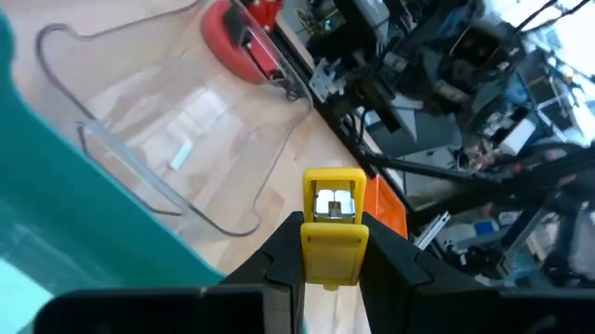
From point 570,187 to the small yellow stapler located at 333,227 it is 77.8 centimeters.
In this photo, of point 387,98 and the small yellow stapler located at 333,227, the more distant one is point 387,98.
Of point 331,118 and point 506,83, the one farther from the camera is point 331,118.
For point 12,119 versus point 306,242, the deeper object is point 12,119.
Of point 570,187 and point 144,217, the more remote from the camera is point 570,187.
The actual distance between point 387,98 and point 331,118 is close to 12.0 centimeters.
The distance from point 12,119 to point 506,83 is 46.7 centimeters.
